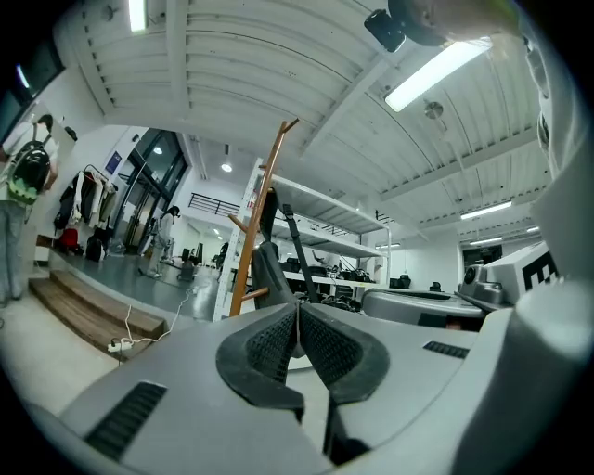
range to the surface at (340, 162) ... 220 cm
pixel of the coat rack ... (251, 233)
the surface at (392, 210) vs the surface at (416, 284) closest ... the surface at (392, 210)
